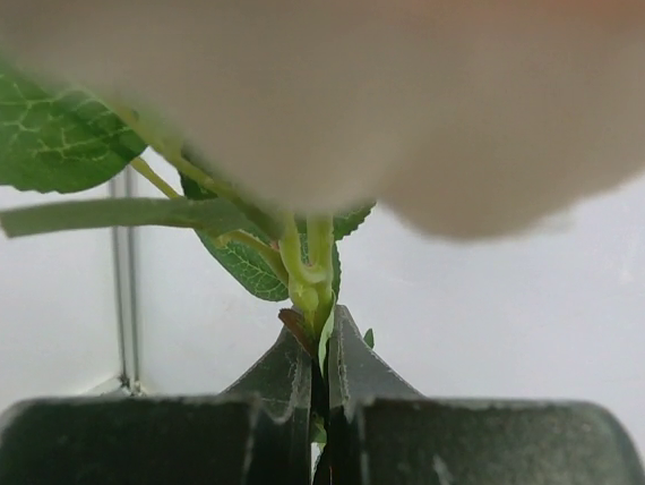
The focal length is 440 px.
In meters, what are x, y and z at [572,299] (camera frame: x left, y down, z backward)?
(-0.177, 0.041, -0.308)

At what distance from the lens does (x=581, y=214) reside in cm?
29.1

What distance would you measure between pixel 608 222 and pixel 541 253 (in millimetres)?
47

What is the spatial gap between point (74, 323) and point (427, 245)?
57.0cm

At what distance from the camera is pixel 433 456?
0.101 ft

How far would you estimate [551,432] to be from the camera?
3.2cm

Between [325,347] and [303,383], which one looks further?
[325,347]

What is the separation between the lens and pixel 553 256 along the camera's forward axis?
0.309 metres

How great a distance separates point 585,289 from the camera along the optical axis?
301 mm

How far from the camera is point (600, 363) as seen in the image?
30.8cm

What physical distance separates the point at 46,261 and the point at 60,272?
3.0cm

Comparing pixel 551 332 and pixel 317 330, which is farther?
pixel 551 332

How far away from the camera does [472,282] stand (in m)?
0.355

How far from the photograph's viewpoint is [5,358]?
1.988 ft

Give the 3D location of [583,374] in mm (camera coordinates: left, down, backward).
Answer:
(-192, 97, -317)

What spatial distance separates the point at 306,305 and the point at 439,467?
3.46 inches

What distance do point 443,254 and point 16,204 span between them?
0.501 m

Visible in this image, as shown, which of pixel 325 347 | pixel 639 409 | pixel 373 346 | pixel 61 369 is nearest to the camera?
pixel 325 347

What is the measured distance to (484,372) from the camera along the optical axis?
36.9cm

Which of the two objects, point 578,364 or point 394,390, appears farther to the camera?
point 578,364

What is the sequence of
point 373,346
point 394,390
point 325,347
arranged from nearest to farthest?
1. point 394,390
2. point 325,347
3. point 373,346

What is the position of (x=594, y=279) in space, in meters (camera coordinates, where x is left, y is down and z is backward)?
(-0.186, 0.025, -0.296)

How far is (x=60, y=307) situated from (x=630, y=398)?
27.18 inches
